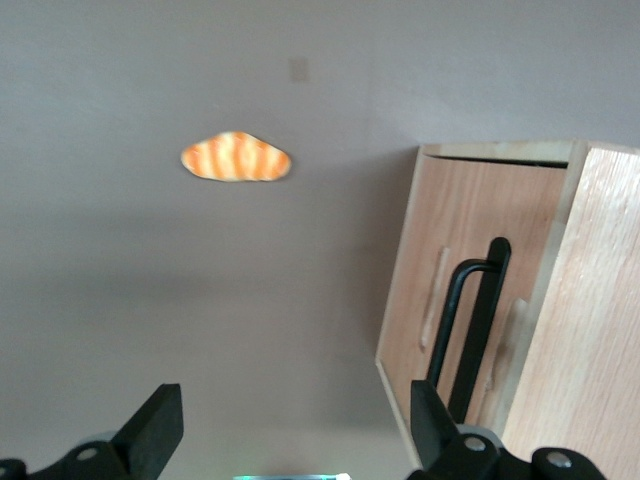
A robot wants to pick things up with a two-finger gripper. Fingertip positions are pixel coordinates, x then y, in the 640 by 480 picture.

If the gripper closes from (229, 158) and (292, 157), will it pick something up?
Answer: No

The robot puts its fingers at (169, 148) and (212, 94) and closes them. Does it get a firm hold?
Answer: No

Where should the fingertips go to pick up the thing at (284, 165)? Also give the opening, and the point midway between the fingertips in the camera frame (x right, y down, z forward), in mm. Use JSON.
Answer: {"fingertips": [[236, 125], [239, 187]], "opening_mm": 81, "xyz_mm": [-113, -119, 518]}

